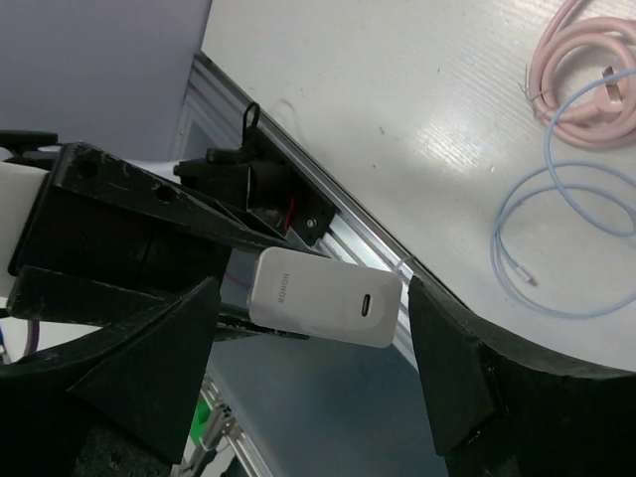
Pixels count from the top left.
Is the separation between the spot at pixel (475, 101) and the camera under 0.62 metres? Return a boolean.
true
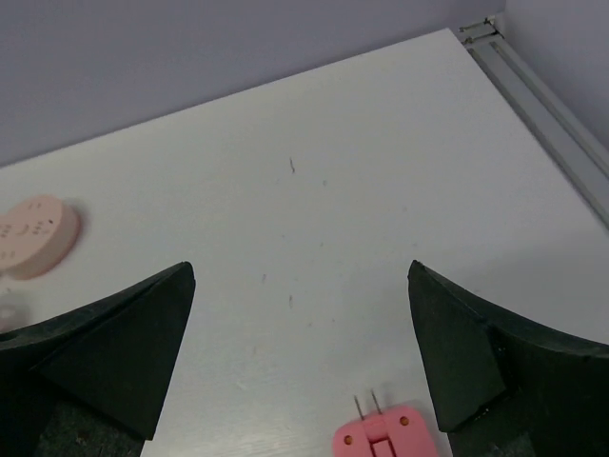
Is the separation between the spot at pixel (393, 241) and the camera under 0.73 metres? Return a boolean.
true
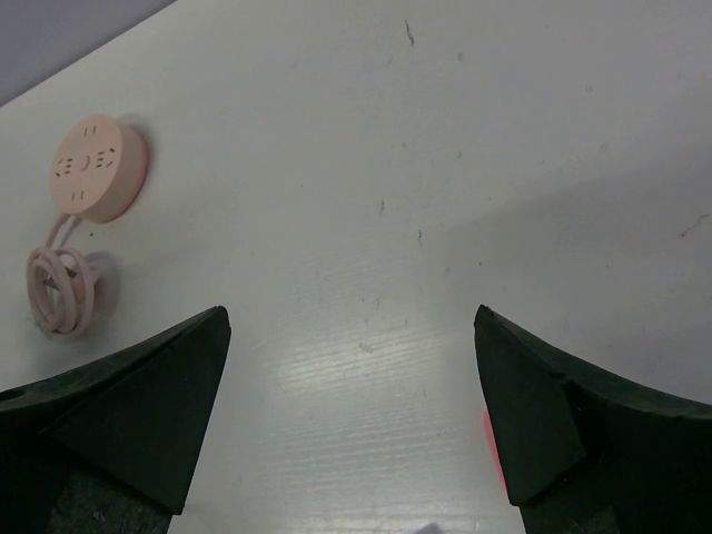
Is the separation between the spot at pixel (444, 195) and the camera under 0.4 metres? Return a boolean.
true
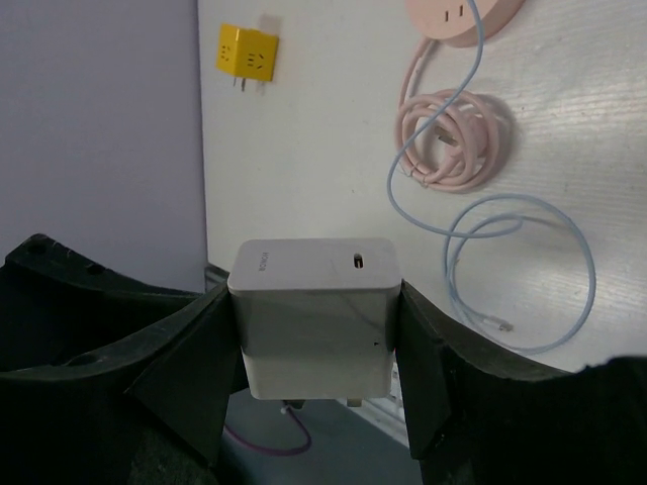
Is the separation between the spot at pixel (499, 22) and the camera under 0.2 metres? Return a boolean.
false
